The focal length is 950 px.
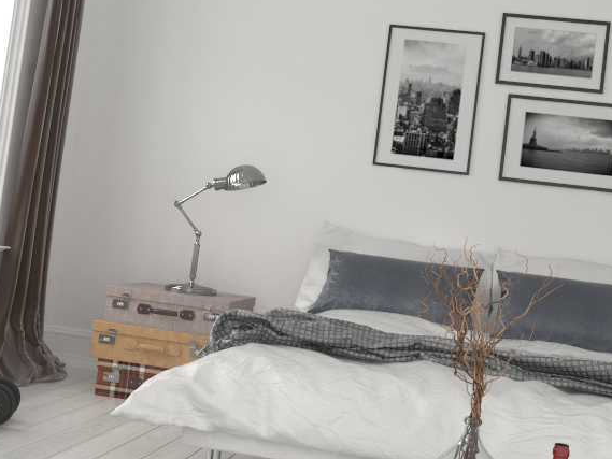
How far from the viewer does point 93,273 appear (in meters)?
5.70

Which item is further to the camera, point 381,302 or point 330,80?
point 330,80

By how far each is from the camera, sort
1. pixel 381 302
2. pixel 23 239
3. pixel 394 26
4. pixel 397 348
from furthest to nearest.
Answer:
pixel 394 26
pixel 23 239
pixel 381 302
pixel 397 348

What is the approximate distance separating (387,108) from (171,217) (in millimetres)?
1410

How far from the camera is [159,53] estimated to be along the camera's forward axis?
5656mm

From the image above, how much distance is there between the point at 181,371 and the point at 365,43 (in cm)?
279

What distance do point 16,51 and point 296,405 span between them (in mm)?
2839

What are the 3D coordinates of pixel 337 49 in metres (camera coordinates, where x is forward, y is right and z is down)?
(5.44, 0.18, -1.03)

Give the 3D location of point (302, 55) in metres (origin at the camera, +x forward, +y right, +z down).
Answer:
(5.48, -0.02, -1.01)

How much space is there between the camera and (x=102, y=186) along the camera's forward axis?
5706mm

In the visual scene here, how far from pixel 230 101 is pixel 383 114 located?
902 millimetres

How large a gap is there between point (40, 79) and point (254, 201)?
134 cm

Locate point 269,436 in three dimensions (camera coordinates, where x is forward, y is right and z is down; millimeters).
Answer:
(3047, -113, 649)

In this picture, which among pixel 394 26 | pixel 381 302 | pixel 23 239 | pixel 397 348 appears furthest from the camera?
pixel 394 26

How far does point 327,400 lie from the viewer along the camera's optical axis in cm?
305

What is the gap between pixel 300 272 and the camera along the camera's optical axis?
5.45m

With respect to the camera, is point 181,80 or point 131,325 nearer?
point 131,325

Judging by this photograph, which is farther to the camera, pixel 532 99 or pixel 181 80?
pixel 181 80

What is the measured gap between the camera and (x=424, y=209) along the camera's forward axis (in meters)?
5.32

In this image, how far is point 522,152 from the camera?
5.21 metres

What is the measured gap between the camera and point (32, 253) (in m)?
5.22

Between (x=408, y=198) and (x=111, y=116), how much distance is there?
183cm

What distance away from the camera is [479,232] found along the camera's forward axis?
526 centimetres
